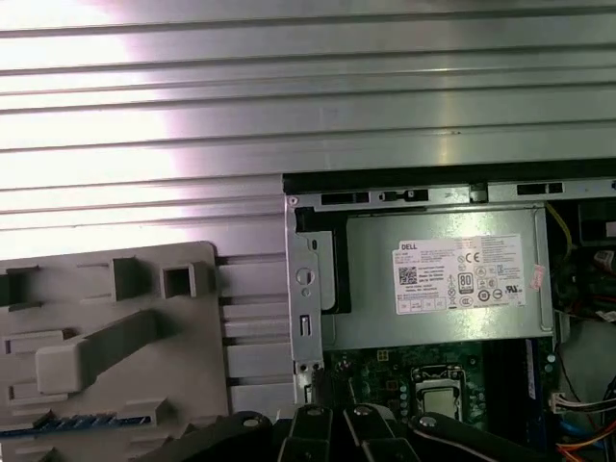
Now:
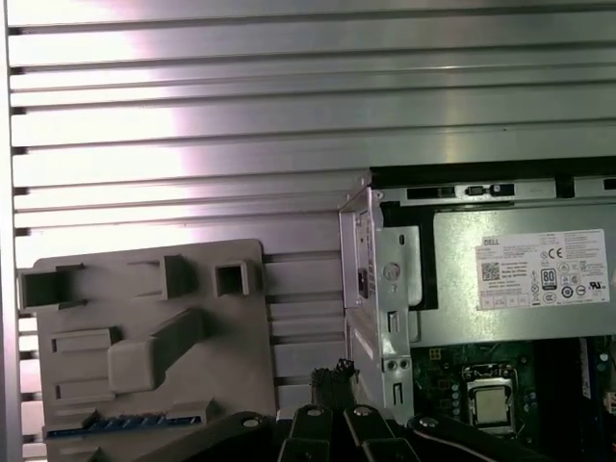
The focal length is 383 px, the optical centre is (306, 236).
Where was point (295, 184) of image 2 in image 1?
[249, 187]
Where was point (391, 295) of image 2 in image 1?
[303, 299]
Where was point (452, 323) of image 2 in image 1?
[371, 327]
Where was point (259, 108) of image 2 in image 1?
[213, 112]
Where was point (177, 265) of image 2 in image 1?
[128, 267]
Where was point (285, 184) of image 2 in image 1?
[238, 187]
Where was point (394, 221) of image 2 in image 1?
[307, 227]
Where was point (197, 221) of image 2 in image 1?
[154, 224]
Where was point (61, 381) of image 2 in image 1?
[14, 382]
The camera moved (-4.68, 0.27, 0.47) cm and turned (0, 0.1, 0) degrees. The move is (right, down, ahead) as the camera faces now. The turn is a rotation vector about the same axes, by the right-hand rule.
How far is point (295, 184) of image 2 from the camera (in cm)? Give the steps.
Match in image 1: (249, 187)
Lens distortion: small
With the camera's turn undone = (249, 187) rotated by (0, -0.1, 0) degrees = (248, 187)
Shift in x = 248 - 295 = -47 px
Pixels from centre = 248 - 306 = -58 px
Depth = (focal length * move right - pixels from centre * move ahead) / shift = (383 * (-4.68) - (-58) * 0.47) / (-47) = (-1792.44 - (-27.26)) / (-47) = -1765.18 / (-47) = 37.6 cm
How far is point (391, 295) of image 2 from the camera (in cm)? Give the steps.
Match in image 1: (303, 299)
Lens distortion: small
With the camera's turn undone = (303, 299) rotated by (0, -0.1, 0) degrees = (302, 299)
Shift in x = 302 - 391 = -89 px
Pixels from centre = 302 - 306 = -4 px
Depth = (focal length * move right - pixels from centre * move ahead) / shift = (383 * (-4.68) - (-4) * 0.47) / (-89) = (-1792.44 - (-1.88)) / (-89) = -1790.56 / (-89) = 20.1 cm
